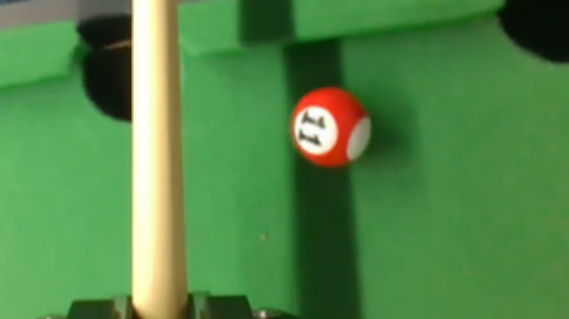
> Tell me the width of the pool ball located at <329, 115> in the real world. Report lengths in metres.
0.024
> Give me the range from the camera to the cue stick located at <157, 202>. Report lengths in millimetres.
176
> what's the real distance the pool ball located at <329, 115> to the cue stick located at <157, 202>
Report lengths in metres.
0.106
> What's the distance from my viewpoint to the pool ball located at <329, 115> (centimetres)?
26.8
